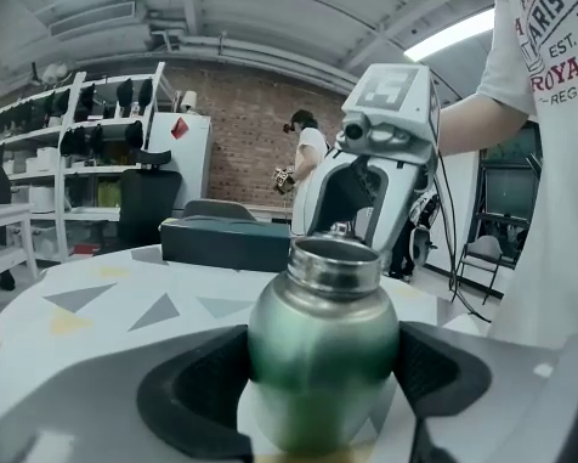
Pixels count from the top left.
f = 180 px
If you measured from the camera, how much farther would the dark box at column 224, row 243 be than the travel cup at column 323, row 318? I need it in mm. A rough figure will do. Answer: 258
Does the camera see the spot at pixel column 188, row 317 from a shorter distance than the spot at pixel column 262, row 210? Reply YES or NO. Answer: YES.
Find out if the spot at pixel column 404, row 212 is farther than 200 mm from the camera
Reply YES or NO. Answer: NO.
